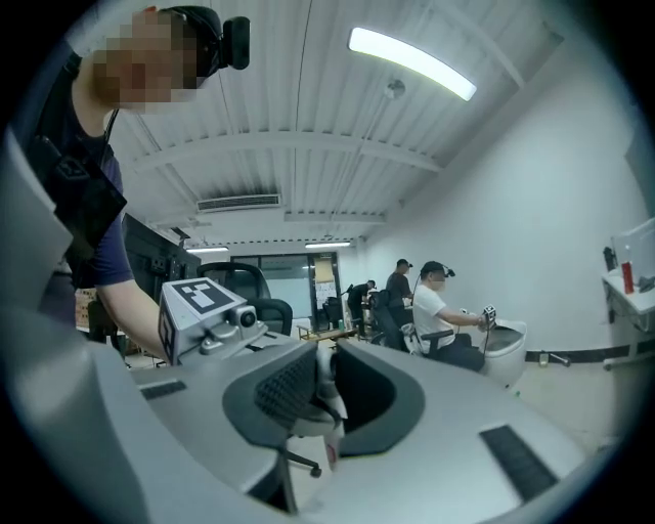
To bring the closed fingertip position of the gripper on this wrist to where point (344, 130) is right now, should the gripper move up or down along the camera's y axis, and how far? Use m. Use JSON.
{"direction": "up", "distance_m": 1.621}

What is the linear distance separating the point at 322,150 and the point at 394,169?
4.021 feet

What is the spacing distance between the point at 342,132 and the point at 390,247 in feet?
8.67

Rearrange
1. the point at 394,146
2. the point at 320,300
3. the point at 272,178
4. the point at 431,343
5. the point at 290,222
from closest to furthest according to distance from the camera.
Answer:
the point at 431,343
the point at 394,146
the point at 272,178
the point at 290,222
the point at 320,300

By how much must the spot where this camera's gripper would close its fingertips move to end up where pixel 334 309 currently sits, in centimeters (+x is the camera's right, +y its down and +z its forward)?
(16.2, 86.4, 264.4)

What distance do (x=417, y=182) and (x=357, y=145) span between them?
1540mm

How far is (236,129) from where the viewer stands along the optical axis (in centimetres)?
131.1

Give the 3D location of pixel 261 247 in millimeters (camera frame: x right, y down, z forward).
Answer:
(-1786, -351, 4099)

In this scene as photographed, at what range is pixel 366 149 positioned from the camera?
163.5 cm

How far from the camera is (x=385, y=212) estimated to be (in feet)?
11.59

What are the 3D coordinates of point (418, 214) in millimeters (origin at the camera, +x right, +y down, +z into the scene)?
(1707, -840, 2544)

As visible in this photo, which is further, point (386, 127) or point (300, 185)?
point (300, 185)

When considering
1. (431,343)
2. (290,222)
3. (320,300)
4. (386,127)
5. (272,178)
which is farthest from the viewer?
(320,300)

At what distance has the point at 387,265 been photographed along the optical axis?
3645mm

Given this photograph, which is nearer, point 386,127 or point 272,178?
point 386,127

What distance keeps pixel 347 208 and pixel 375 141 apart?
5.393 ft

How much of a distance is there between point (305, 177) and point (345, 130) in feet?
3.16

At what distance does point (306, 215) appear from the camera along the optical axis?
10.752 ft

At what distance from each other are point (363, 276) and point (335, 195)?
8.124 ft

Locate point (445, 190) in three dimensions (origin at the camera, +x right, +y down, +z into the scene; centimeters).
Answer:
(183.0, -105.2, 188.8)

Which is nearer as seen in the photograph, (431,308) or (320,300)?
(431,308)

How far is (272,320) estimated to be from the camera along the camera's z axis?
0.56m

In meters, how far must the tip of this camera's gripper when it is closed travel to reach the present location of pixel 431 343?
1.23

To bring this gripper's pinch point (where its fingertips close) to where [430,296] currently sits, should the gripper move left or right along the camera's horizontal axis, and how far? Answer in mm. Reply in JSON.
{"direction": "right", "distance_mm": 812}

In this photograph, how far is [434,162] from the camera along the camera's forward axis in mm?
1867

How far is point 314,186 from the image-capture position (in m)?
2.53

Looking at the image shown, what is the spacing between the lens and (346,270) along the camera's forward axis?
432.4 centimetres
